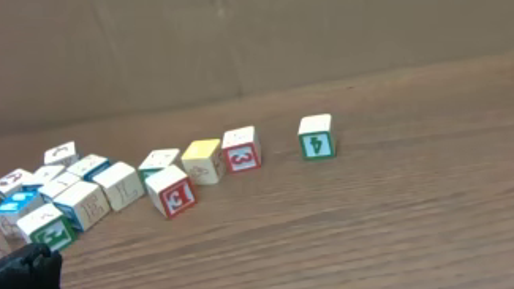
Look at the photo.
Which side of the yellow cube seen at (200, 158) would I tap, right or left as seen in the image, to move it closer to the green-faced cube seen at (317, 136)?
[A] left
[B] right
[A] left
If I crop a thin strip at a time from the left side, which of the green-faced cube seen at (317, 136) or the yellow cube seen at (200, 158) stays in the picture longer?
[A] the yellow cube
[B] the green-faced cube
[B] the green-faced cube
